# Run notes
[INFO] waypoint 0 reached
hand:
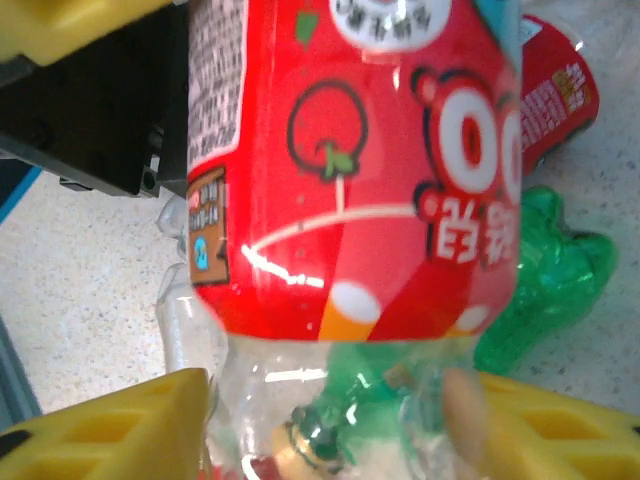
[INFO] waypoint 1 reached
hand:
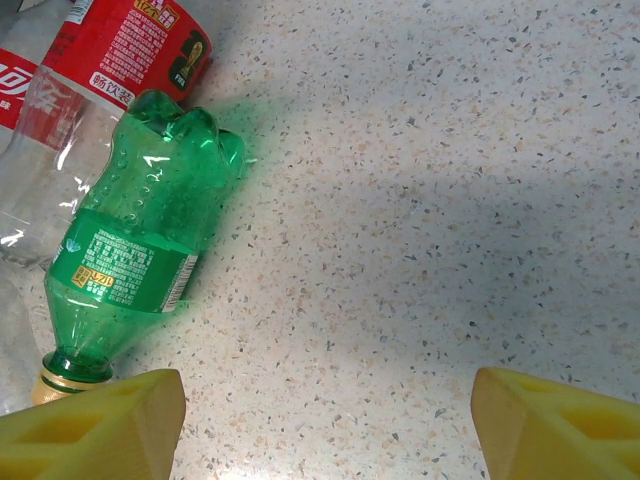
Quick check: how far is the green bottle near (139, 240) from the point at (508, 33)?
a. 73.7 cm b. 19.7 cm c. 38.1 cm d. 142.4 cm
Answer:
b. 19.7 cm
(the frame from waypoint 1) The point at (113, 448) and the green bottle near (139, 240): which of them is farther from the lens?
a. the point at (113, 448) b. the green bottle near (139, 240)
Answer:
b. the green bottle near (139, 240)
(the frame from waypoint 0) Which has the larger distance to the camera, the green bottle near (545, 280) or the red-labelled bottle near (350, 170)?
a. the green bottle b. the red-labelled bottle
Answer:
a. the green bottle
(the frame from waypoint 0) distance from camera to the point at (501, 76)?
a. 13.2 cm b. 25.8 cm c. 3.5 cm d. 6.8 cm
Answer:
d. 6.8 cm
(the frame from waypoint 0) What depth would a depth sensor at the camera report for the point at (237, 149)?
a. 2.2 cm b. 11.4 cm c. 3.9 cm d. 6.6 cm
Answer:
d. 6.6 cm
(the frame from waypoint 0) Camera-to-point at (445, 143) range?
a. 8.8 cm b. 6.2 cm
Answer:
b. 6.2 cm
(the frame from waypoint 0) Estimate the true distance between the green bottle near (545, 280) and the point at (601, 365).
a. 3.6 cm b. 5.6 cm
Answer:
b. 5.6 cm
